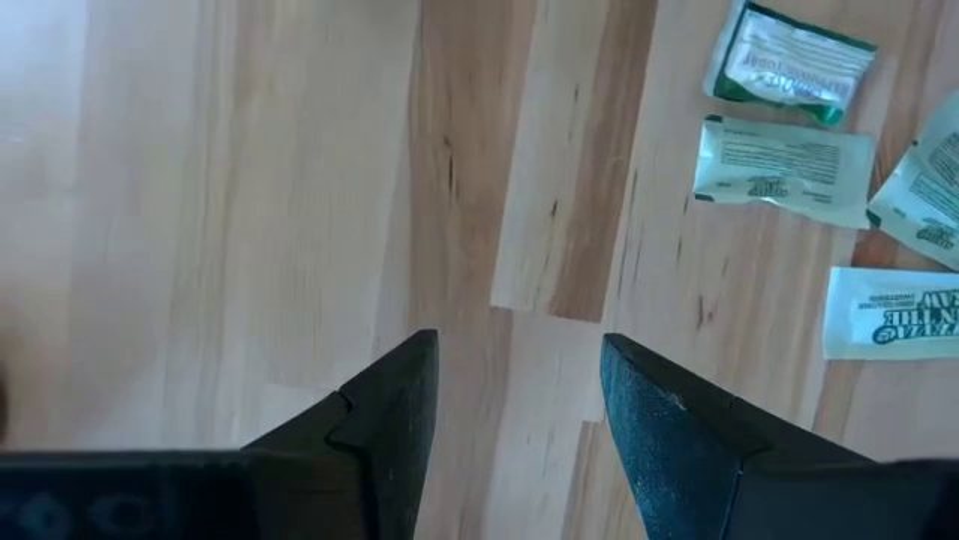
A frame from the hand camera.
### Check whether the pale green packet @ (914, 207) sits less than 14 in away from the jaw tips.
Yes

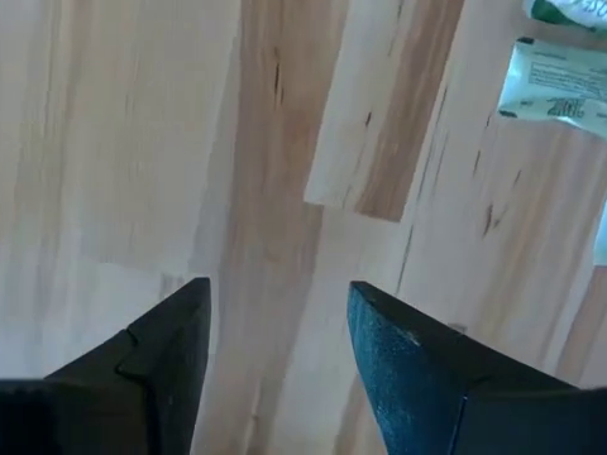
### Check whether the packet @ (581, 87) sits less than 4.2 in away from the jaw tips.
No

